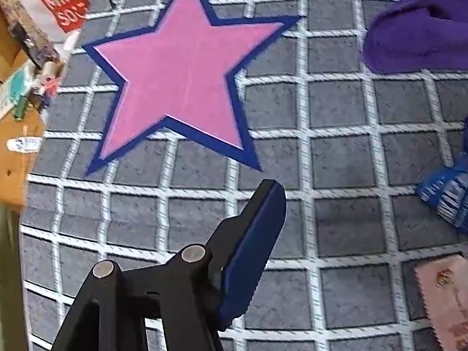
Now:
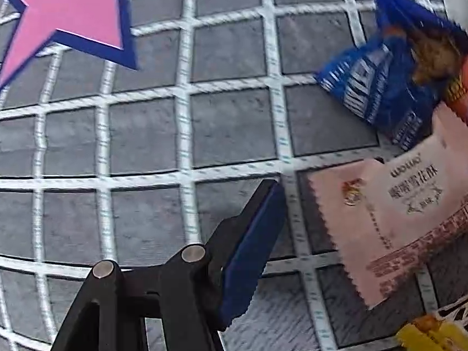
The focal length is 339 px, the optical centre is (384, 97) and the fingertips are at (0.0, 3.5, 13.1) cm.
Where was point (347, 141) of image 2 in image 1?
[439, 239]
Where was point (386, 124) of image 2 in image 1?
out of view
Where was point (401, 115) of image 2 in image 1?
out of view
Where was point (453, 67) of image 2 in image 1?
out of view
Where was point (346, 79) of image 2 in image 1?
[440, 194]
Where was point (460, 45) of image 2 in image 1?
out of view
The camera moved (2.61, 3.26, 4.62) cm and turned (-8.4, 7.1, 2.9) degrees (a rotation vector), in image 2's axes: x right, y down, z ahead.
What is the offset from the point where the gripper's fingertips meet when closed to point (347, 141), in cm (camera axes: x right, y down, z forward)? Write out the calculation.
In image 1: (439, 239)
Lens distortion: too large to triangulate
Depth by eye: about 13.9 cm
Right of the camera = (x - centre x) * depth / focal length = (347 - 384) * 13.9 / 339 = -1.5 cm
Down from the camera = (y - centre y) * depth / focal length = (141 - 97) * 13.9 / 339 = 1.8 cm
Offset = (right, down, depth) - fingertips = (-1.5, 1.8, 13.9) - (0.0, 3.5, 13.1) = (-1.5, -1.7, 0.8) cm
Between the fingers? maybe
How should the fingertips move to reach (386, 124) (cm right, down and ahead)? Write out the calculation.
In image 1: out of view, so can't triangulate
Depth by eye: about 13.8 cm
Right of the camera = (x - centre x) * depth / focal length = (386 - 384) * 13.8 / 339 = 0.1 cm
Down from the camera = (y - centre y) * depth / focal length = (124 - 97) * 13.8 / 339 = 1.1 cm
Offset = (right, down, depth) - fingertips = (0.1, 1.1, 13.8) - (0.0, 3.5, 13.1) = (0.1, -2.4, 0.7) cm
Between the fingers? no
